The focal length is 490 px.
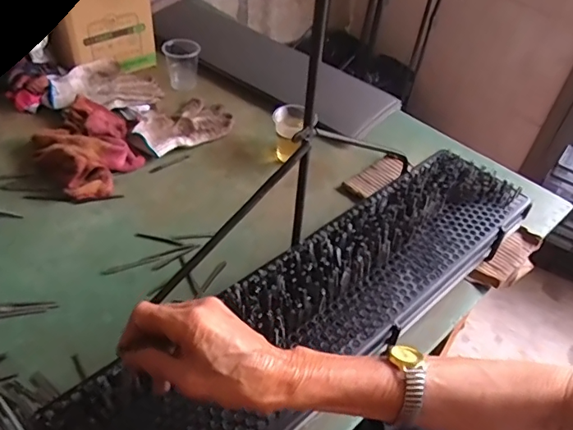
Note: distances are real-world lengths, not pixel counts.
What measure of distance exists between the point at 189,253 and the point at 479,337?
0.981 meters

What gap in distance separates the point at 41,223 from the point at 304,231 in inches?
13.88

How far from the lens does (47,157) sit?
0.685m

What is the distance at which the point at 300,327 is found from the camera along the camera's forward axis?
19.04 inches

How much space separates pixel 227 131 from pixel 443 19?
97.1 centimetres

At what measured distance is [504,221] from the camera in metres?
0.623

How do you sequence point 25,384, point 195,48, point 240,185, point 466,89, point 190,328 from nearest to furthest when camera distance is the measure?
point 190,328 < point 25,384 < point 240,185 < point 195,48 < point 466,89

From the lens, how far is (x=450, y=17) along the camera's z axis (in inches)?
57.34

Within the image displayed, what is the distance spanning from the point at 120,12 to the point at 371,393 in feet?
2.618

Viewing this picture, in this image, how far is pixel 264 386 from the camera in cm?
34.9

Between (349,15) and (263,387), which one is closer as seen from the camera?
(263,387)

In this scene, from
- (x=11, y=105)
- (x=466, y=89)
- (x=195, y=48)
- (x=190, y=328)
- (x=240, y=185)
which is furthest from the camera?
(x=466, y=89)

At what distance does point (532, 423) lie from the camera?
36.9 cm

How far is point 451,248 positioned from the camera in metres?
0.583

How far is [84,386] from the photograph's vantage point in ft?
1.377

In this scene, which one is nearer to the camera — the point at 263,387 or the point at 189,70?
the point at 263,387

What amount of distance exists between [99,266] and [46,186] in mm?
176

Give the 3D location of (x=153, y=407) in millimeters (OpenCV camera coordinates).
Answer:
(-113, 164, 414)

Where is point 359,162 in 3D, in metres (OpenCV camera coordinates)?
(0.122, -0.089, 0.819)

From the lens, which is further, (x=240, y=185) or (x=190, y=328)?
(x=240, y=185)

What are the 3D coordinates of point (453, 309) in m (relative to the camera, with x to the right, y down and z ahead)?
(0.211, 0.120, 0.614)

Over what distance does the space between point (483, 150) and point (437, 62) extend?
43.0 centimetres

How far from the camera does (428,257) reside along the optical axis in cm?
57.0
